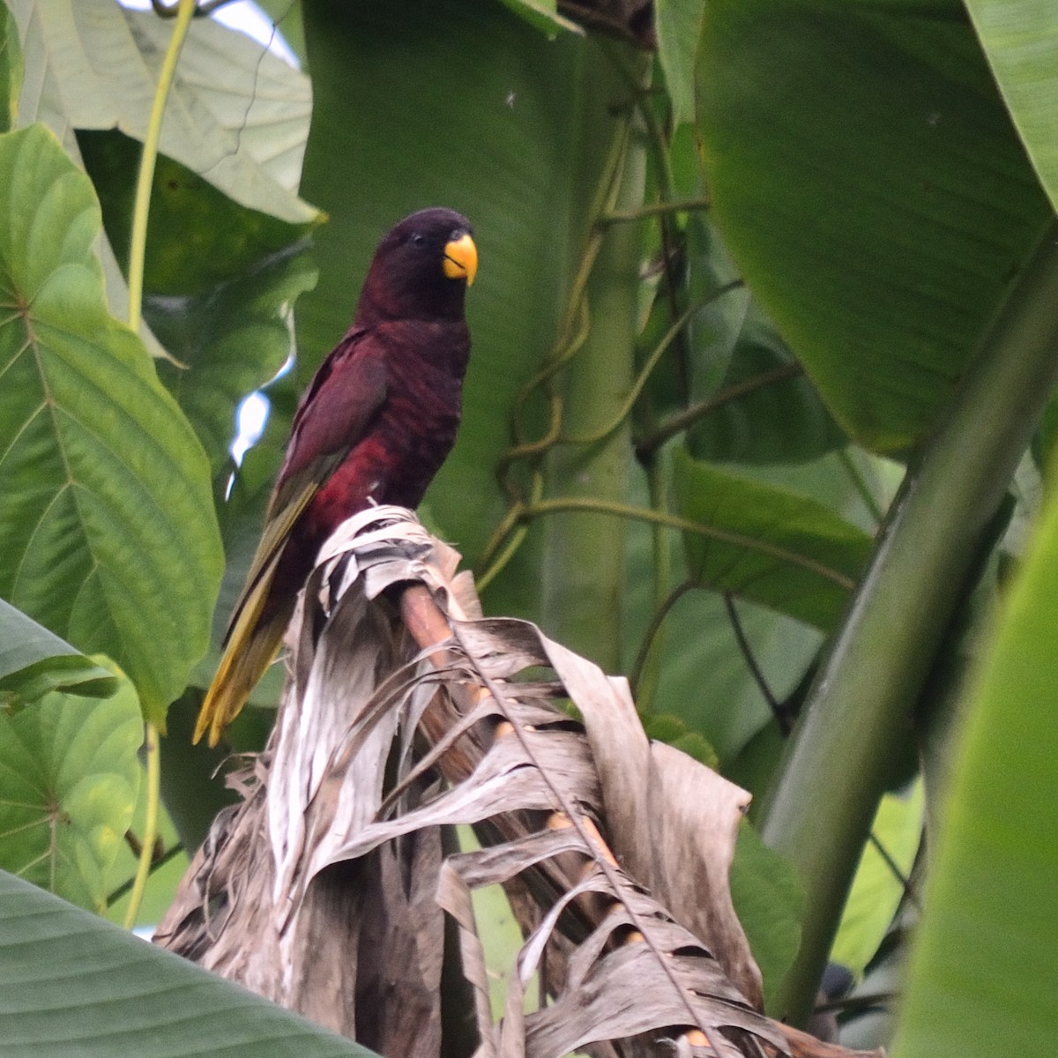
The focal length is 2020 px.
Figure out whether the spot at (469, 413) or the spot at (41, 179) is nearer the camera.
The spot at (41, 179).
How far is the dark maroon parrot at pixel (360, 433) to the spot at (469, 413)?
53mm.
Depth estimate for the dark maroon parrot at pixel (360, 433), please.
875mm.
